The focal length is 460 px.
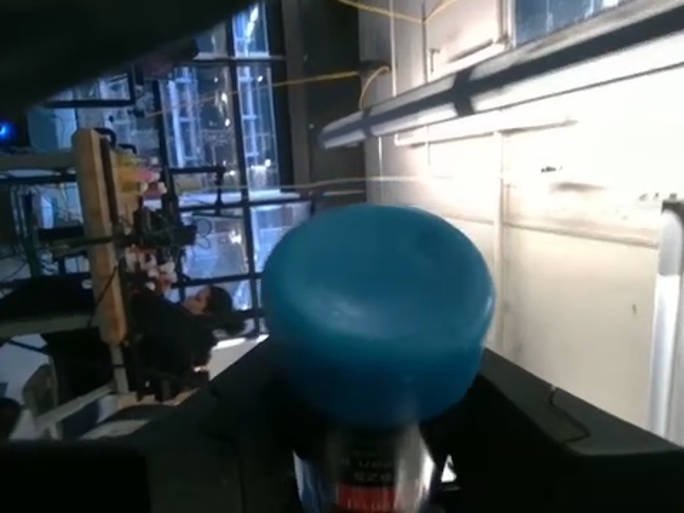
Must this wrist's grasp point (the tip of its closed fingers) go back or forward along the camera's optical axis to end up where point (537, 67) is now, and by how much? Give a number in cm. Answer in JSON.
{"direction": "forward", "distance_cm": 144.6}

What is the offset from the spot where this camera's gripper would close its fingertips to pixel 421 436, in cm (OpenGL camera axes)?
(0.6, -1.1, 3.0)

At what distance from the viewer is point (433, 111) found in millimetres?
2230

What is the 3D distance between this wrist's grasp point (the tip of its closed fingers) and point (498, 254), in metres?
3.142

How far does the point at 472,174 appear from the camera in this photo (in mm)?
3291

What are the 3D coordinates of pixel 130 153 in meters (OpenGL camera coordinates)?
(-0.940, 0.459, -2.024)

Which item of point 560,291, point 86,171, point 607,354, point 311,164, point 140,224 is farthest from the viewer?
point 311,164

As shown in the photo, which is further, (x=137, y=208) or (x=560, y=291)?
(x=560, y=291)

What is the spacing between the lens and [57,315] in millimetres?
1627

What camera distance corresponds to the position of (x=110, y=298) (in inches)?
63.59

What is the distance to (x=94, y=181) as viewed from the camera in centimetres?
152.9

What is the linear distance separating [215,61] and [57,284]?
2.556 meters

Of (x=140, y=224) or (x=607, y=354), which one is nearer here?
(x=140, y=224)

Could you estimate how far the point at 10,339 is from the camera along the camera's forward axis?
5.853 ft

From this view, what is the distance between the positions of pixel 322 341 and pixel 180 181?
10.900 feet

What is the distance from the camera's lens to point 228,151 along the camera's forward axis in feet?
12.574

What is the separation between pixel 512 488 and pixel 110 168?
75.54 inches

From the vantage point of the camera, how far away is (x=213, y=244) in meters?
3.620

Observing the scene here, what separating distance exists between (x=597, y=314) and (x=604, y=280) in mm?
193

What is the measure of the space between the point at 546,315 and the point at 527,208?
654 millimetres

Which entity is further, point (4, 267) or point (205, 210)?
point (205, 210)

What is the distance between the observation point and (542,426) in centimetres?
6.3

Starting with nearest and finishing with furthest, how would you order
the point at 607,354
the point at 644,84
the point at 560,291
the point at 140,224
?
the point at 140,224, the point at 644,84, the point at 607,354, the point at 560,291

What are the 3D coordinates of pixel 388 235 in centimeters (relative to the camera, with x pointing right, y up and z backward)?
(0.8, 0.4, -8.4)

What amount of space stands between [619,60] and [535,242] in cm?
163.6

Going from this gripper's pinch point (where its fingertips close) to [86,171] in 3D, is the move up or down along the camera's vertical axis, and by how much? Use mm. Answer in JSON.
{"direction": "up", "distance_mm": 304}

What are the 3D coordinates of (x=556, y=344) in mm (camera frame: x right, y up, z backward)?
(1268, -519, -2750)
